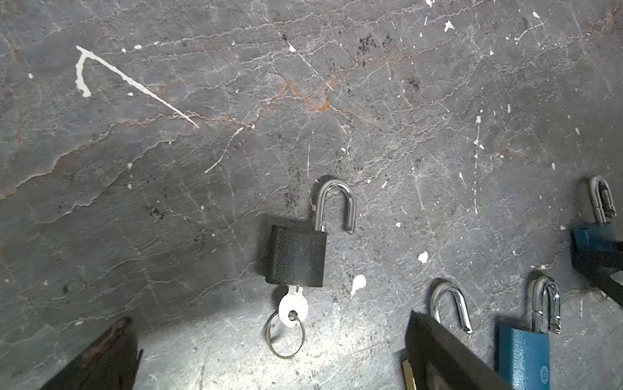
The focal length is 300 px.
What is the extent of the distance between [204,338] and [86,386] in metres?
0.081

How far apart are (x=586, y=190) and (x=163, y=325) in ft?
1.141

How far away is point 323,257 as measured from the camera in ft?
0.557

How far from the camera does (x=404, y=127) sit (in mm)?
213

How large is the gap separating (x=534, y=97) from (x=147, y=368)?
0.337 metres

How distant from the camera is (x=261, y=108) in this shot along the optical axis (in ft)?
0.557

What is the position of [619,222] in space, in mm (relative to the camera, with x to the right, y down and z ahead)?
(272, 21, 305)

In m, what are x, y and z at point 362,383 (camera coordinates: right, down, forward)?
(0.028, 0.100, 0.185)

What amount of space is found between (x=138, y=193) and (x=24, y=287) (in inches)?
2.31

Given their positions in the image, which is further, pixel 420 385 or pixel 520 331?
pixel 520 331

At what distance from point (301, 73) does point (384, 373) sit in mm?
177

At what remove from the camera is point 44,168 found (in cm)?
12.4

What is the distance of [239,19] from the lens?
0.168 m

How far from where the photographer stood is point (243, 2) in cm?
17.0

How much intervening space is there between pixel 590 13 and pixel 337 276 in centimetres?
37.3

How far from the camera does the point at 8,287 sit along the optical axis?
0.117 metres

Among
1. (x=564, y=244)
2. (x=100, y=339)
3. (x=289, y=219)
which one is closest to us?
(x=100, y=339)

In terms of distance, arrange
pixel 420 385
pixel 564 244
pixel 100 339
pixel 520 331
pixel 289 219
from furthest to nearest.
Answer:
pixel 564 244
pixel 520 331
pixel 289 219
pixel 420 385
pixel 100 339

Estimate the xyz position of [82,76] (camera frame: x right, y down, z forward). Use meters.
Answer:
(-0.115, -0.055, 0.132)

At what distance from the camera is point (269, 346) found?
0.533 ft

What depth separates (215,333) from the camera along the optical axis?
15.2 centimetres

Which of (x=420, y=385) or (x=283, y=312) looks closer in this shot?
(x=420, y=385)

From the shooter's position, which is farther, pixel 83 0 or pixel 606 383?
pixel 606 383
